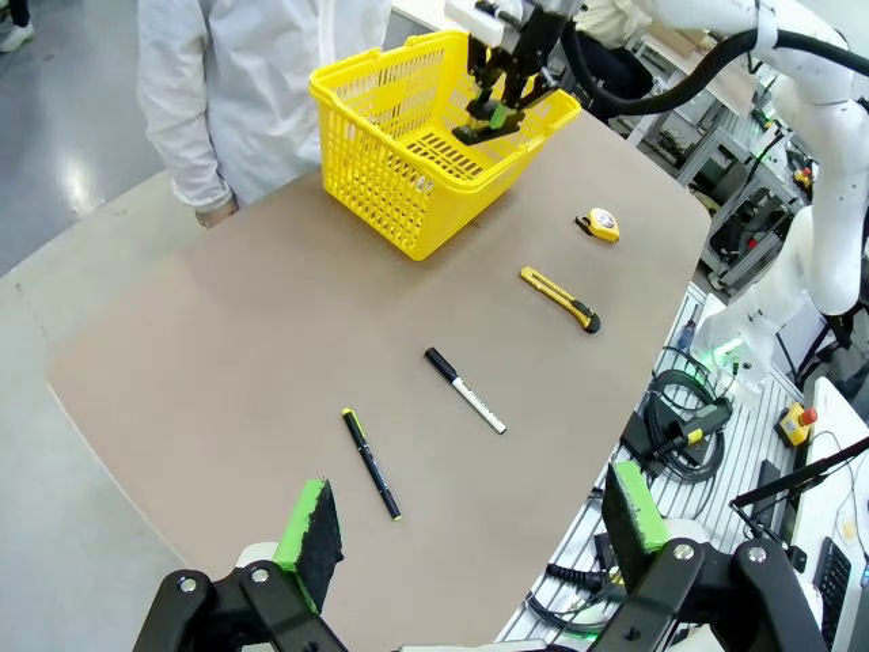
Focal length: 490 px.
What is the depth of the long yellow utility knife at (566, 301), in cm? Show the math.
Real size: about 14.6 cm
Opposite edges: (525, 267), (599, 329)
Size in pixels = sqrt((599 - 525)^2 + (329 - 267)^2) = 97 px
Depth = focal length * real size / size in pixels = 490 * 14.6 / 97 = 73.8 cm
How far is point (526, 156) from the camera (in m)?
0.621
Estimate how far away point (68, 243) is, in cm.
148.8
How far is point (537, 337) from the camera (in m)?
0.681
